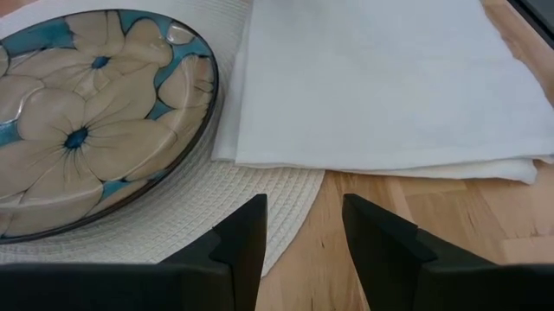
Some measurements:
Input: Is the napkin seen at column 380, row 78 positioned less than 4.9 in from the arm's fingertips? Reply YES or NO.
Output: NO
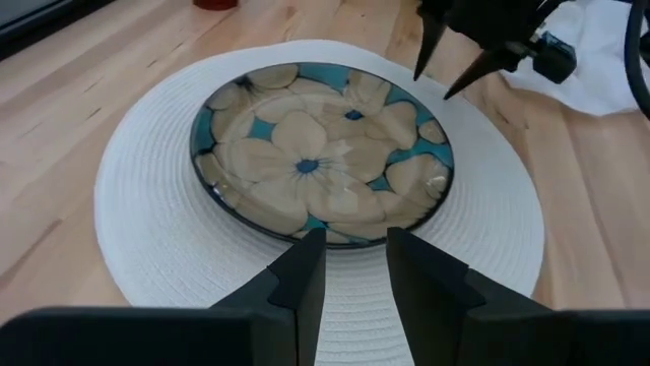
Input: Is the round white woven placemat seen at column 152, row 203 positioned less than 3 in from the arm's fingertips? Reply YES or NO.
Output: NO
